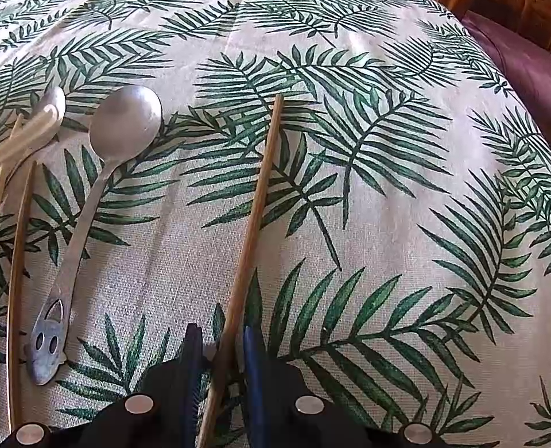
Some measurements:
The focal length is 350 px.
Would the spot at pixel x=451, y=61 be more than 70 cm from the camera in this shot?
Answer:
no
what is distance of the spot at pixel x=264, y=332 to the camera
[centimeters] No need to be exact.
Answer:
13 cm
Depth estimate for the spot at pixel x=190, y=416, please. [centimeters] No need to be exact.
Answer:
7 cm
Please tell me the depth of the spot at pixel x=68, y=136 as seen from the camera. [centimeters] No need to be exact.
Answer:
18 cm
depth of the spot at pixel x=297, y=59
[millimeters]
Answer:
252 mm
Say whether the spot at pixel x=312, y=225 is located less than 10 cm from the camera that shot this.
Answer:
no
